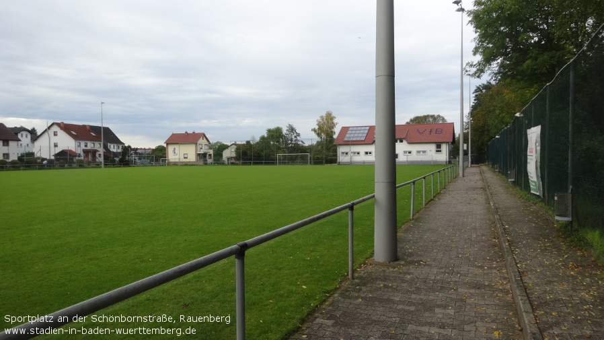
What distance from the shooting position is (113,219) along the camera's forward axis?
11453 millimetres

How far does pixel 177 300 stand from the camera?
4949 mm

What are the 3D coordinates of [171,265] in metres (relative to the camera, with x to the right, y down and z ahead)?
(-1.94, 1.42, 6.61)

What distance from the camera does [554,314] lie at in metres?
4.10

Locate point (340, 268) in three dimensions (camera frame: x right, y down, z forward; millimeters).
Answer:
(540, 1372, 6230)

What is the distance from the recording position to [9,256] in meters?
7.46

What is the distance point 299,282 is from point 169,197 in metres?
12.4

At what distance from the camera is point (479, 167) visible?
4562cm

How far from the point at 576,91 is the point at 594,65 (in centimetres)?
96

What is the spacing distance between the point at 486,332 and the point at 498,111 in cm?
4312

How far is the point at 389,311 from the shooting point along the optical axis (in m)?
4.43

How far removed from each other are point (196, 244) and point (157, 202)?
25.0 ft

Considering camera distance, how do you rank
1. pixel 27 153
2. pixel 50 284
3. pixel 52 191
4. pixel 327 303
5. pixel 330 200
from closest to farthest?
pixel 327 303, pixel 50 284, pixel 330 200, pixel 52 191, pixel 27 153

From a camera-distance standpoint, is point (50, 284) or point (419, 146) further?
point (419, 146)

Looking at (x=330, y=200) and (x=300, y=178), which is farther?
(x=300, y=178)

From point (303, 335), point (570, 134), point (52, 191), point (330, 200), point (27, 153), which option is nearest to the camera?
point (303, 335)

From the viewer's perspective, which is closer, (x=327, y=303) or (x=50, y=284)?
(x=327, y=303)

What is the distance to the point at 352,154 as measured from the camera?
7188cm

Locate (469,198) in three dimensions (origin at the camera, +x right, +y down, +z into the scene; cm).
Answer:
(571, 96, 1516)

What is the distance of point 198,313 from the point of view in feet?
14.8

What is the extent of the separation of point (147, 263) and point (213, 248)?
129 cm

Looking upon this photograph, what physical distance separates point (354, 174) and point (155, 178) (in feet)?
47.0

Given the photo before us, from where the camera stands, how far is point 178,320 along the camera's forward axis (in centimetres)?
436
